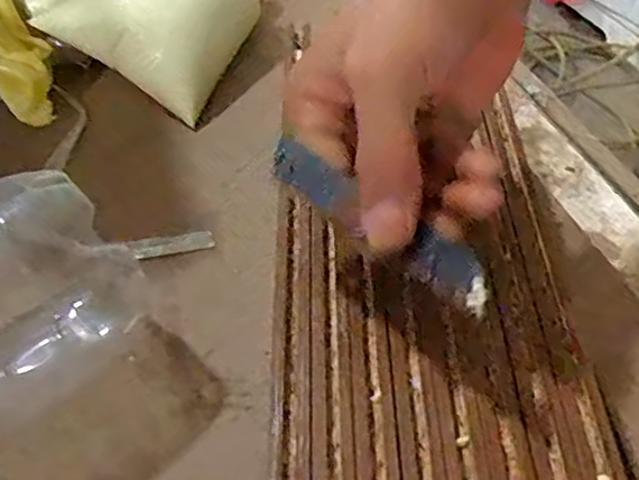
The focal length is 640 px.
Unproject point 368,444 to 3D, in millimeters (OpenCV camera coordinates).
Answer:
(18, 74, 236)

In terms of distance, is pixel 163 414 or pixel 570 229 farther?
pixel 570 229

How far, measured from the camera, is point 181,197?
382 millimetres

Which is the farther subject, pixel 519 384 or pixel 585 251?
pixel 585 251

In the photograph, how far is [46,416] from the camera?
0.942ft

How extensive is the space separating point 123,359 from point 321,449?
4.76 inches

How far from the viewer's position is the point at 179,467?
0.28 meters

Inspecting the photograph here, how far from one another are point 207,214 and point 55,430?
0.461 feet

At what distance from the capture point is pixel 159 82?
1.520 feet

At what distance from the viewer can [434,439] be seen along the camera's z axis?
0.24 m

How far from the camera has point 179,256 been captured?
350mm

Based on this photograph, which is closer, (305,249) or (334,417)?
(334,417)

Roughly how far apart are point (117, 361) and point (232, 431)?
2.62 inches

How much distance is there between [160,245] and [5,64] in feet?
0.49

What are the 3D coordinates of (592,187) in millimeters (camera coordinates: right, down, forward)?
(181, -35, 421)

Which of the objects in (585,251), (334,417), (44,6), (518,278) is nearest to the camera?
(334,417)

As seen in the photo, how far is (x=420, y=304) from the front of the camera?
0.27 metres

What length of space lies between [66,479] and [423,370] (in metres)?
0.16

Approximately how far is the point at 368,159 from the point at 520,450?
118mm

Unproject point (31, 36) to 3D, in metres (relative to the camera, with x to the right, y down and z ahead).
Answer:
(-0.189, -0.134, 0.420)

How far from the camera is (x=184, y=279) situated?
1.110 ft

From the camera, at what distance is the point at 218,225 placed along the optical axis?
36.7 centimetres

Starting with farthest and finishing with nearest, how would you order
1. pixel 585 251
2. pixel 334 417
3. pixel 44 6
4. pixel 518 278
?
pixel 44 6 > pixel 585 251 > pixel 518 278 > pixel 334 417
